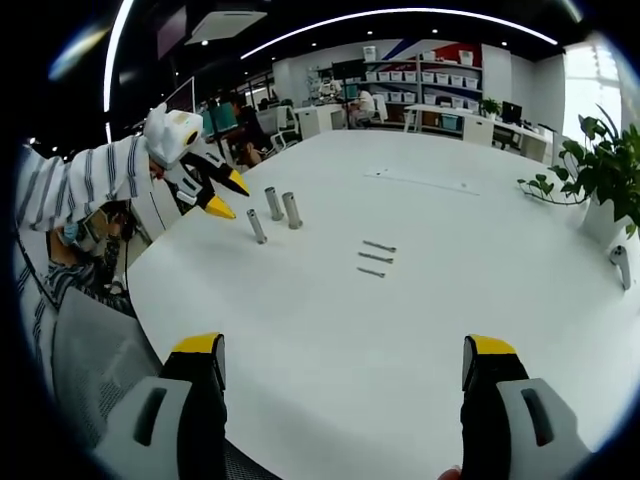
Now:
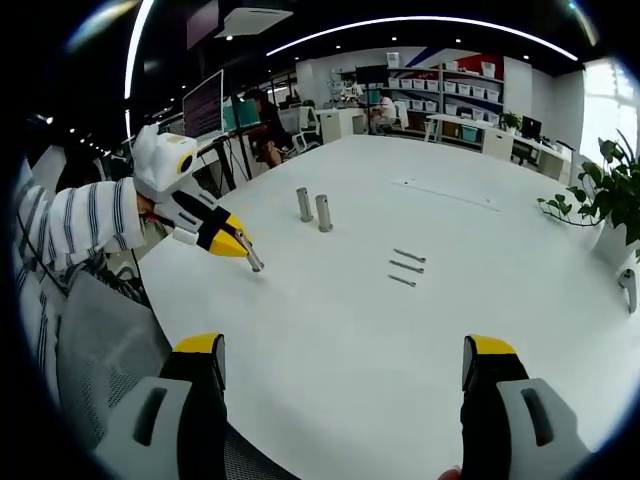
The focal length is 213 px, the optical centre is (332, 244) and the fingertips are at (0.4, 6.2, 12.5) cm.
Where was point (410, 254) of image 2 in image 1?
[380, 245]
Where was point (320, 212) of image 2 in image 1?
[288, 209]
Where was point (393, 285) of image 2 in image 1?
[362, 278]
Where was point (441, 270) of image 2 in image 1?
[413, 259]
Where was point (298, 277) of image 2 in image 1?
[268, 275]
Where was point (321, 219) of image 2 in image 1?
[290, 216]
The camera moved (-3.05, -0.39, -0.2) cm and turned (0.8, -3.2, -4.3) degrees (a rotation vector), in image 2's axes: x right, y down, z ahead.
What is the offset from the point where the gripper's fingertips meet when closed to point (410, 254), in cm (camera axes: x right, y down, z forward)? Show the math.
Match in image 1: (380, 245)
Lens distortion: too large to triangulate
Depth by eye: about 30.6 cm
Right of the camera: about 11.7 cm
Down from the camera: about 1.5 cm
Offset = (right, down, depth) - fingertips = (11.7, 1.5, 30.6) - (0.4, 6.2, 12.5) = (11.3, -4.7, 18.1) cm
Would closing now pinch that exact spot? no
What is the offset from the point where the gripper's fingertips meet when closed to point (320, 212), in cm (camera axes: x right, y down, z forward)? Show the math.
Match in image 1: (288, 209)
Lens distortion: too large to triangulate
Depth by eye: about 35.7 cm
Right of the camera: about -2.1 cm
Down from the camera: about -5.5 cm
Offset = (right, down, depth) - fingertips = (-2.1, -5.5, 35.7) - (0.4, 6.2, 12.5) = (-2.5, -11.7, 23.2) cm
Would closing now pinch that exact spot? no
